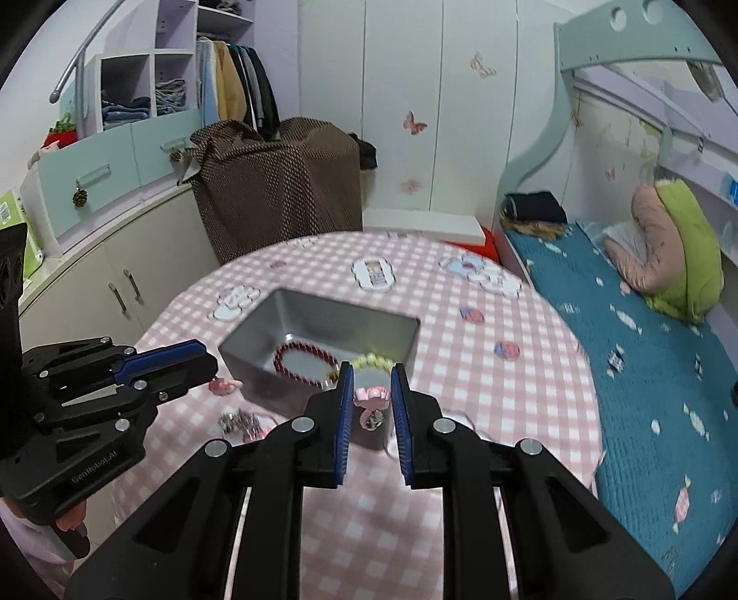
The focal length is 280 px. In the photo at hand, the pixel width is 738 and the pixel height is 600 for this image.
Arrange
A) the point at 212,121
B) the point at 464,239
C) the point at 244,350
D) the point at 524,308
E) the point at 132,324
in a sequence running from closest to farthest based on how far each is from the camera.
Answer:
the point at 244,350, the point at 524,308, the point at 132,324, the point at 212,121, the point at 464,239

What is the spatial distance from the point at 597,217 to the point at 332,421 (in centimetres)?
191.3

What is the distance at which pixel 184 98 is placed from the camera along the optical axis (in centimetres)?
75.7

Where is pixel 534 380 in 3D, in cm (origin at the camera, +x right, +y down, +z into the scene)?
(17.1, 8.2, 24.9)

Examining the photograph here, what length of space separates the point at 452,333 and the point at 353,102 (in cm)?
142.1

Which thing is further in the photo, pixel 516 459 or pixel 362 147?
pixel 362 147

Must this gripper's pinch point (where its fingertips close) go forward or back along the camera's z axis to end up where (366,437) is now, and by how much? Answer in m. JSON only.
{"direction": "forward", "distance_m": 0.064}

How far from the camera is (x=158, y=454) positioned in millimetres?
179

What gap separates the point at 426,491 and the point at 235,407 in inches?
7.21

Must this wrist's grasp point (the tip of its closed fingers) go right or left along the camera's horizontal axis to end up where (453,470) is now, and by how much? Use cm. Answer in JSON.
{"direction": "right", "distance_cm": 2.0}

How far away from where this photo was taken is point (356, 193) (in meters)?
1.15

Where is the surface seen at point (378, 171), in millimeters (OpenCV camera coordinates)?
(53, -707, 1446)

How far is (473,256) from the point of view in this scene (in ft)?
1.49

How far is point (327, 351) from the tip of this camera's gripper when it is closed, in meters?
0.17

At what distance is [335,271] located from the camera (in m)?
0.42

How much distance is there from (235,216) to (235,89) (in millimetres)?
605

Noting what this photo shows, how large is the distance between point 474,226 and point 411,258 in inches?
42.14

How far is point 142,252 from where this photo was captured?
0.67m

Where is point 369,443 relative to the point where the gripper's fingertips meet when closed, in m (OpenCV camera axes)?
(-0.001, 0.072, 0.068)

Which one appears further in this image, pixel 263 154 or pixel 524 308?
pixel 263 154

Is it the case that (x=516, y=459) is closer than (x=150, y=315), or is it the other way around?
(x=516, y=459)

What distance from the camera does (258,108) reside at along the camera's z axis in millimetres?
1068

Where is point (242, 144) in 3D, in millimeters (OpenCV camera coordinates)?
(-444, -550, 825)

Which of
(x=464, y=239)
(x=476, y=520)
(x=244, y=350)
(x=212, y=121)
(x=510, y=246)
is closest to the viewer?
(x=476, y=520)

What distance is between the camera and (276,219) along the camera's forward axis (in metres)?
0.85

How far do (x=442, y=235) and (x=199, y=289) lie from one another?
1.15 m

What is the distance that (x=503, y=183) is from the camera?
4.329ft
